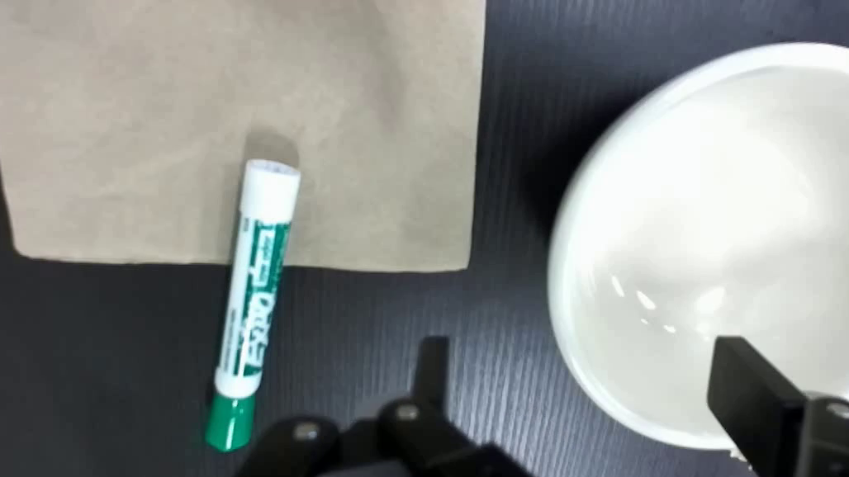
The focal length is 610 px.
Q1. Estimate how far from the lens the bowl is.
1: 0.75 m
2: 0.43 m
3: 1.33 m
4: 0.24 m
A1. 4

